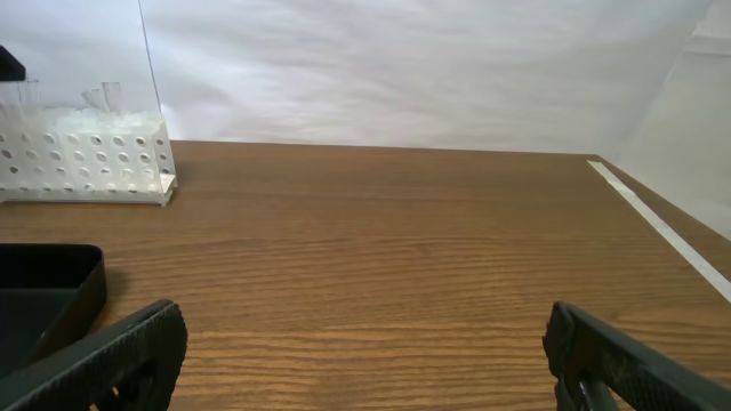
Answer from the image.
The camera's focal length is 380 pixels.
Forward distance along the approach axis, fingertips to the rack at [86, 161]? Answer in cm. about 29.8 centimetres
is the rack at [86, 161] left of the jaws yep
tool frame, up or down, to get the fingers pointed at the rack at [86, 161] down
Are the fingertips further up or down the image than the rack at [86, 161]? down
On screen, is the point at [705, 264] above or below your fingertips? above
